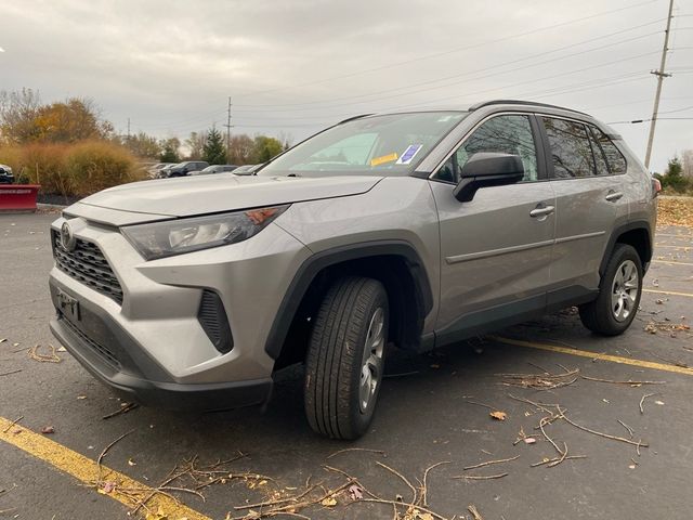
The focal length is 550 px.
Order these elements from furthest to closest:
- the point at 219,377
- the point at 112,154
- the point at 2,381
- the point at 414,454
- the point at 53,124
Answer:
the point at 53,124 > the point at 112,154 > the point at 2,381 > the point at 414,454 > the point at 219,377

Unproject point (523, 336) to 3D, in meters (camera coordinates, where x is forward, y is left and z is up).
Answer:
(4.71, -1.51, -0.65)

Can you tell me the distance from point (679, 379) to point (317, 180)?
2852 mm

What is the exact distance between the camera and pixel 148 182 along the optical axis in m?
3.16

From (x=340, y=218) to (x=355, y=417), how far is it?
0.94 metres

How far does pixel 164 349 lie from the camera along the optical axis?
216cm

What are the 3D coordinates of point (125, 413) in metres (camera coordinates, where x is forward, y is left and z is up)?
(3.04, 1.21, -0.84)

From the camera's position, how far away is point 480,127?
3.38 metres

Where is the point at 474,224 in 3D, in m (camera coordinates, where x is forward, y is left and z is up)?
(3.10, -0.72, 0.20)

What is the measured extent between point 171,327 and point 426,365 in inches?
86.4

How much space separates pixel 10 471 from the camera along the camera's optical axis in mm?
2465

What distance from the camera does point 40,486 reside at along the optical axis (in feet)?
7.73

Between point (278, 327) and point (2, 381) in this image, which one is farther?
point (2, 381)

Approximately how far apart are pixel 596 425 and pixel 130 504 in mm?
2378

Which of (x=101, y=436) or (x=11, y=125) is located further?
(x=11, y=125)

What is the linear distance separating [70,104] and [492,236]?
4071 cm

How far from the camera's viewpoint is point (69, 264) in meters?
2.74

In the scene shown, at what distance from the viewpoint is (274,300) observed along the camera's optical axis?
2.27 metres

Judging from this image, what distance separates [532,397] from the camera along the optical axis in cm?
339

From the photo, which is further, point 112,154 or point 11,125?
point 11,125

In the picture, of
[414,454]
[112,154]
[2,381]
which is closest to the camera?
[414,454]

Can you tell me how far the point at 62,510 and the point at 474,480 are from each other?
5.64 feet

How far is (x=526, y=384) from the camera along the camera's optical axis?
360 cm
